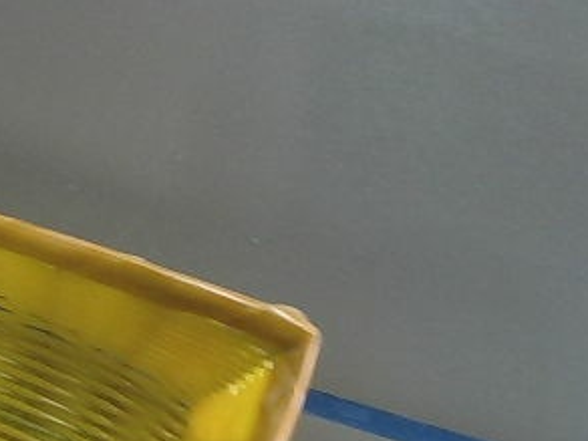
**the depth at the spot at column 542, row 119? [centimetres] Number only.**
39.0

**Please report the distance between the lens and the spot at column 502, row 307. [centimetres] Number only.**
37.3

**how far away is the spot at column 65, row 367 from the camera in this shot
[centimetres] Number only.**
35.9

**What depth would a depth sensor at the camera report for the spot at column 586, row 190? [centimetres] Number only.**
38.4

